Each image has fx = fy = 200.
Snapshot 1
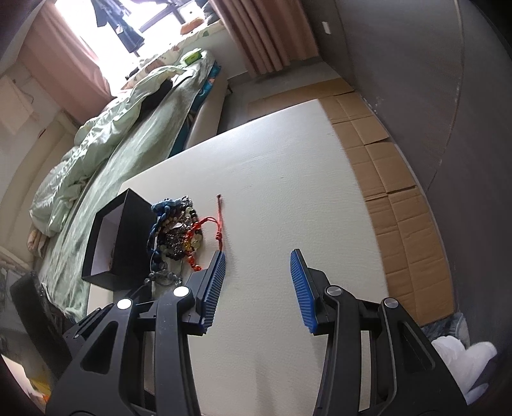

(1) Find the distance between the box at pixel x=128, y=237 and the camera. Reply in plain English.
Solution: 18.6 cm or so.
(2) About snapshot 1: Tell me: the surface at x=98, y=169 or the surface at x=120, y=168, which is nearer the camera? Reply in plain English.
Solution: Closer: the surface at x=120, y=168
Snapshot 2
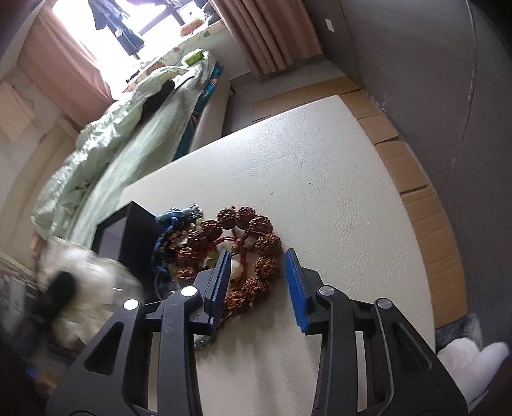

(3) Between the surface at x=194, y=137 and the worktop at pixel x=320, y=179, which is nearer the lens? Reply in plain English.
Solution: The worktop at pixel x=320, y=179 is closer to the camera.
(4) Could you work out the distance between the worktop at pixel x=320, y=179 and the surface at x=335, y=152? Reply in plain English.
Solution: I get 3.5 cm.
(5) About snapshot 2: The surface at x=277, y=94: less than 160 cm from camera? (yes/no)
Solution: yes
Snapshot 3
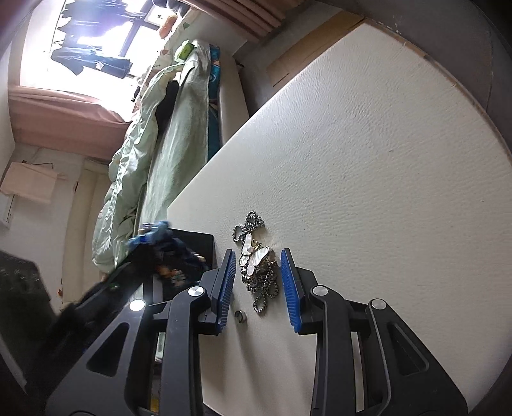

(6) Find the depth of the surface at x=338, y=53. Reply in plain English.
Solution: It's roughly 13.3 cm from the lens.
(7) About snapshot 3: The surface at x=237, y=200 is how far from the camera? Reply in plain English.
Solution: Approximately 20.7 cm.
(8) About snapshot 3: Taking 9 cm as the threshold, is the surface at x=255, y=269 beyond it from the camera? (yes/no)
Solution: yes
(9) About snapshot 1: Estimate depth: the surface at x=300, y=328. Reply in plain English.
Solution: Close to 11.7 cm.
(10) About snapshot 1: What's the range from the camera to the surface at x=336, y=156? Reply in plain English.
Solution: Its depth is about 18.1 cm.
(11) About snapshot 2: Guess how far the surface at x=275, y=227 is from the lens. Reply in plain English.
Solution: Looks like 16.1 cm.
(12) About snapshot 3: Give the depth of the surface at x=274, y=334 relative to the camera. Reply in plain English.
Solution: 13.5 cm, roughly.
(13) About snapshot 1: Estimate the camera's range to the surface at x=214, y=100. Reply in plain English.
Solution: 105.9 cm or so.
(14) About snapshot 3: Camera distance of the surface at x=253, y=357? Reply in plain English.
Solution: The surface at x=253, y=357 sits about 14.2 cm away.
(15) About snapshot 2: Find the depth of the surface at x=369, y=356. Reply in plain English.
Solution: 5.0 cm from the camera.
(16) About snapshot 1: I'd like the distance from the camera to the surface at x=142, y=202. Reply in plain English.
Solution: 22.3 cm.
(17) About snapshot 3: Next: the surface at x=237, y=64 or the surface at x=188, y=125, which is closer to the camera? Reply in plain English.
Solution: The surface at x=188, y=125.
